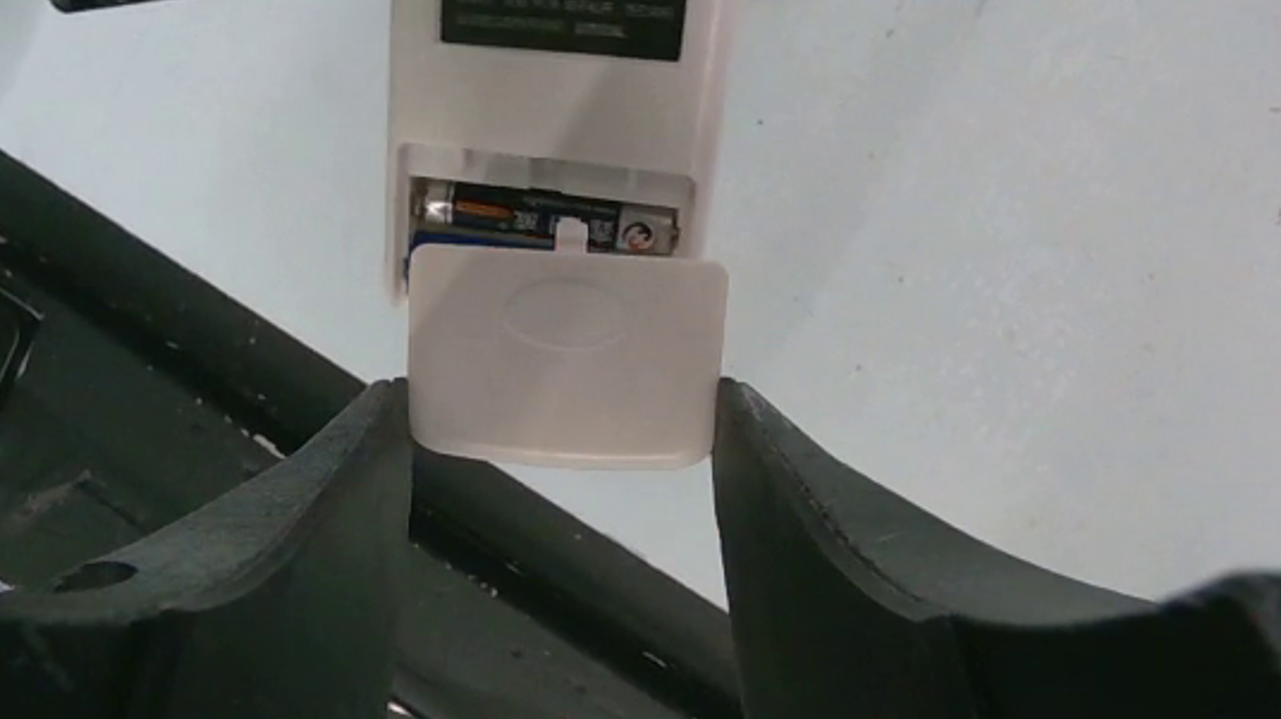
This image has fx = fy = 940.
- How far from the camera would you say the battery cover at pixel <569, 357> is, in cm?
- 14.0 cm
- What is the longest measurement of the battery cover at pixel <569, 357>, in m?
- 0.047 m
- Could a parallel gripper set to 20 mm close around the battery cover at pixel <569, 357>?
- nope
